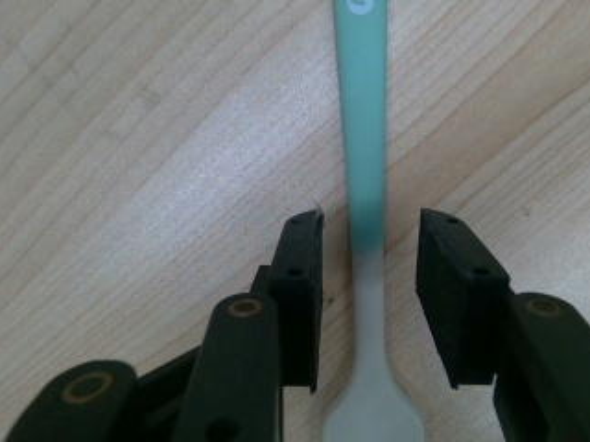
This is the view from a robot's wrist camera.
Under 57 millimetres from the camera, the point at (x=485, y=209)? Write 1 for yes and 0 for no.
0
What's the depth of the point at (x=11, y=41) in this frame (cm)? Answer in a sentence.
In camera coordinates, the point at (x=11, y=41) has a depth of 12.4 centimetres.
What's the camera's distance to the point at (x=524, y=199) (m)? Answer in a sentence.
The estimated depth of the point at (x=524, y=199) from the camera is 0.113 metres.
